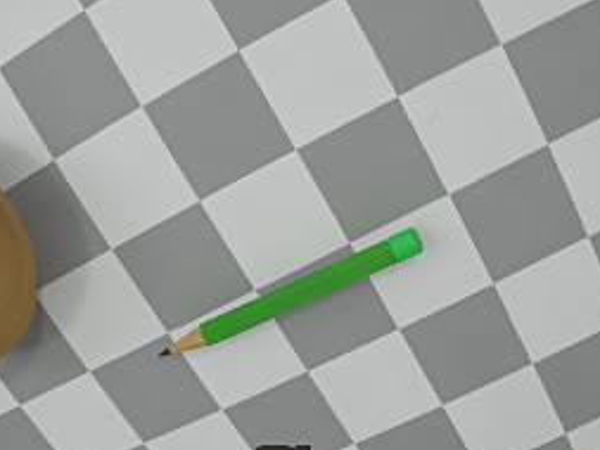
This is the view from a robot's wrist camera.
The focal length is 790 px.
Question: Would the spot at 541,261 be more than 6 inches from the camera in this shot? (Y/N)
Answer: Y

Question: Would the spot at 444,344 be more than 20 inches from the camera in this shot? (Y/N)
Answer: N

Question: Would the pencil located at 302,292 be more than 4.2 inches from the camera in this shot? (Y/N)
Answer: Y

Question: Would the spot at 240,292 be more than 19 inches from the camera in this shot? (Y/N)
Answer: N

